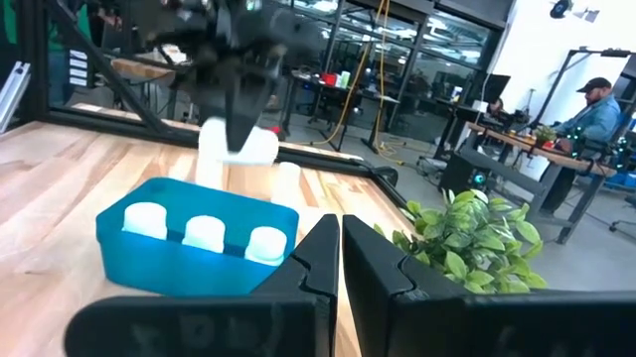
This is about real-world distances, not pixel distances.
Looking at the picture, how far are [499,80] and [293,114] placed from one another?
2.388 meters

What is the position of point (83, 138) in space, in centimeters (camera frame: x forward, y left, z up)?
(60.0, 43.7, 7.0)

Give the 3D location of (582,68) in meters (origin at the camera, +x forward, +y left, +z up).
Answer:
(3.280, -2.746, 1.099)

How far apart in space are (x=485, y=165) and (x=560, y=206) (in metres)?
0.902

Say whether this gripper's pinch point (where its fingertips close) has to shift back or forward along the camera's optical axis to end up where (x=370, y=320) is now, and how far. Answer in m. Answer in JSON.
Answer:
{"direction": "back", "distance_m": 0.036}

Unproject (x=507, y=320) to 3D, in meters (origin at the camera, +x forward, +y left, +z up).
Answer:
(0.034, -0.021, -0.016)

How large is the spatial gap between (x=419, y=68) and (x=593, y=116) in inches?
89.65

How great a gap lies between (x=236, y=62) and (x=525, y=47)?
531.8 centimetres

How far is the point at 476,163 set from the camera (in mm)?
3199

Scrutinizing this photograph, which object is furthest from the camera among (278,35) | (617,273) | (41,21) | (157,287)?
(617,273)

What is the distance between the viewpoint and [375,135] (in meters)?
4.636

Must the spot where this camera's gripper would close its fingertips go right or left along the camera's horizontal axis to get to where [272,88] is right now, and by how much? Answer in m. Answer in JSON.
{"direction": "left", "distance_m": 0.049}

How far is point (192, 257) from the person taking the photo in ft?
0.920

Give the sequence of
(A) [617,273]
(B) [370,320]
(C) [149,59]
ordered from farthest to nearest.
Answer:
(A) [617,273] → (C) [149,59] → (B) [370,320]

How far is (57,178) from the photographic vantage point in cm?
45.3

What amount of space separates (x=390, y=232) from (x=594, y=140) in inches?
125.88

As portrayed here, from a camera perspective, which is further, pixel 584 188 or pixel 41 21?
pixel 584 188

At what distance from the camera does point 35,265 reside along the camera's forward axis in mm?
305

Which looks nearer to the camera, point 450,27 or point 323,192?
point 323,192

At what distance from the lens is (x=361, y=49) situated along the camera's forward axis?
4.320 m

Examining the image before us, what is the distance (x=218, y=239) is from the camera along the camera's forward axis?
0.308 m

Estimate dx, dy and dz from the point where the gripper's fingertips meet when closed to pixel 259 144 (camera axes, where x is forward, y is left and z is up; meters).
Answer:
(0.195, 0.064, 0.048)

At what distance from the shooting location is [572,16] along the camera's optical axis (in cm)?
407.6

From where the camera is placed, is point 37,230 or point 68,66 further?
point 68,66

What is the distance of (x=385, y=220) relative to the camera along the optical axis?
0.606 meters

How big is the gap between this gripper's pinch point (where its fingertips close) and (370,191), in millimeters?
626

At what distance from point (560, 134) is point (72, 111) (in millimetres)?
3551
